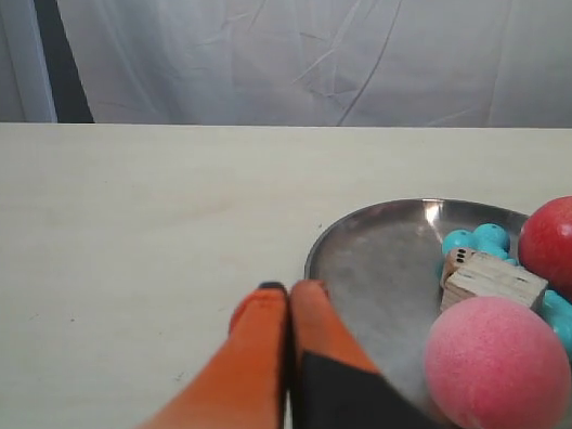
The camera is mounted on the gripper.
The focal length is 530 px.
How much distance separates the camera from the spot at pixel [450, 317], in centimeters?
32 cm
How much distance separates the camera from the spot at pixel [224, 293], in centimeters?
42 cm
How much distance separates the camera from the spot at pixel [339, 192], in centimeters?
56 cm
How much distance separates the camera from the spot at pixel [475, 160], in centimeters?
63 cm
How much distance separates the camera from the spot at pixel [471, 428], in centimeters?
30 cm
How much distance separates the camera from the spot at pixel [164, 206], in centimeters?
52 cm
